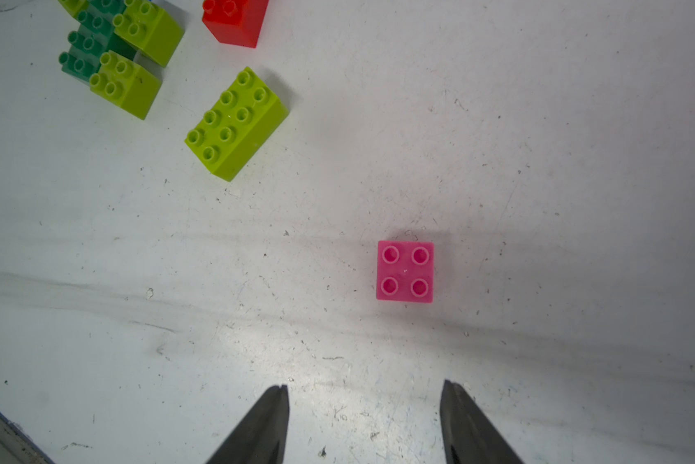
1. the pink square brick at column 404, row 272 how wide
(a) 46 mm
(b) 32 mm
(b) 32 mm
